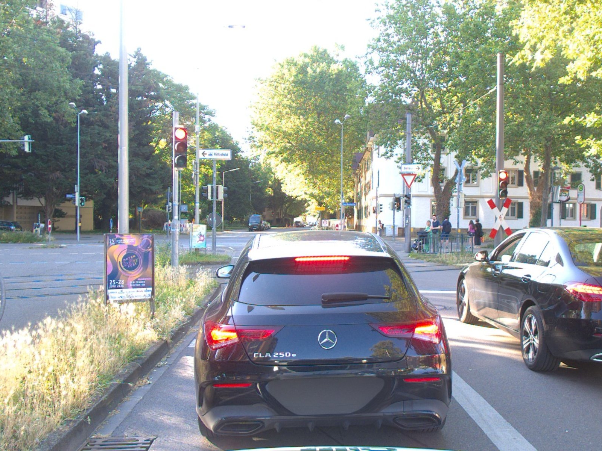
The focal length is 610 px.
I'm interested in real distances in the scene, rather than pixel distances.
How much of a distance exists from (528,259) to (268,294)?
4.38m

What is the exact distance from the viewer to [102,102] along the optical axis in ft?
197

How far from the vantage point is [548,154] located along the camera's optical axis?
120ft

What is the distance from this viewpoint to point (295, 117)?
62.0m

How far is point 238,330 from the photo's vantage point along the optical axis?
3.73 metres

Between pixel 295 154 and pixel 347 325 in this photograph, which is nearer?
pixel 347 325

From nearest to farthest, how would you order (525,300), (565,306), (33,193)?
(565,306) → (525,300) → (33,193)

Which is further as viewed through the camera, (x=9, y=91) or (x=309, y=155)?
(x=309, y=155)

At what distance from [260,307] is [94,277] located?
570 inches

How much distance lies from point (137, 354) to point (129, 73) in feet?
12.8

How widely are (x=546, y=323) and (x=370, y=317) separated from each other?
3.18 meters

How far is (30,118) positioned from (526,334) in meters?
54.3

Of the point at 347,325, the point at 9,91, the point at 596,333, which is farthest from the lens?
the point at 9,91

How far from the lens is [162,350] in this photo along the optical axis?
22.8ft

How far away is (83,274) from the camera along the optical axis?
18165mm

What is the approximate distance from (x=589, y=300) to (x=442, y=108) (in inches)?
1625

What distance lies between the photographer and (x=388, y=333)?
3596mm

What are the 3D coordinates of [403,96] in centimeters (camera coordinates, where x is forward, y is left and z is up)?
(4848, -820, 989)

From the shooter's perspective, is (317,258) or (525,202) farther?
(525,202)

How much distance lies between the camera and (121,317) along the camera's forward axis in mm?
7550

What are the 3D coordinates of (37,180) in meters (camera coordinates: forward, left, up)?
(54.49, 23.34, 3.83)

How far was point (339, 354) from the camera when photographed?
3.56 metres

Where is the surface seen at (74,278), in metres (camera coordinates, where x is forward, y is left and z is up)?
(16.86, 6.23, -1.39)
